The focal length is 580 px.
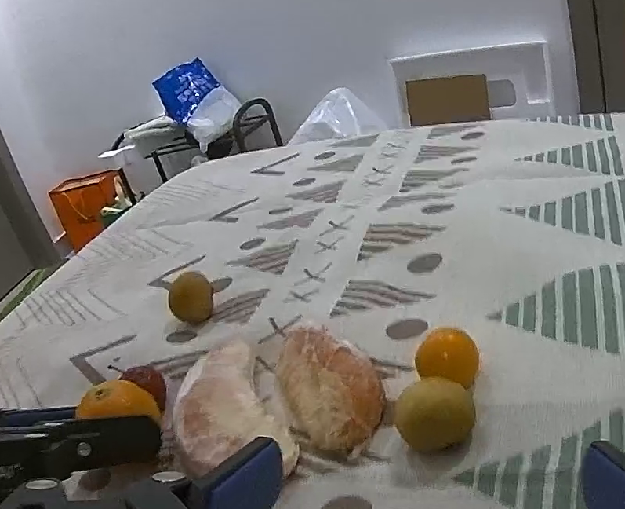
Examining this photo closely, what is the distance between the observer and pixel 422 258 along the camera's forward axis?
295mm

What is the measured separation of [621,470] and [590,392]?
0.335 feet

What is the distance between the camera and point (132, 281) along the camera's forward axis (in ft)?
1.310

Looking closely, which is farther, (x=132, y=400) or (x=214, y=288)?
(x=214, y=288)

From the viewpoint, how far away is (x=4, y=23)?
231.8 cm

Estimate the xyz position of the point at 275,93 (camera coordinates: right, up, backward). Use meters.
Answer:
(-0.137, 0.538, -1.930)

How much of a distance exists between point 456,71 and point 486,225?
1424 millimetres

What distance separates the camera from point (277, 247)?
36.3 centimetres

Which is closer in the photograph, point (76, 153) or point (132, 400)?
point (132, 400)

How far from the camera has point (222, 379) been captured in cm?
24.8

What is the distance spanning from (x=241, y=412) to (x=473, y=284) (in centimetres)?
12.0

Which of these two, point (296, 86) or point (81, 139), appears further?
point (81, 139)

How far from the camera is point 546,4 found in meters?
1.398

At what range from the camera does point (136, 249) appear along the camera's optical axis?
45.4 cm

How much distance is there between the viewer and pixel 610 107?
1.453 m

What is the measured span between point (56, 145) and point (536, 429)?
2767 millimetres

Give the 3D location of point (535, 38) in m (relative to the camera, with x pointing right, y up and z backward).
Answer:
(0.588, 0.613, -1.463)

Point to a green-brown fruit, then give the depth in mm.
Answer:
[435,415], 186 mm
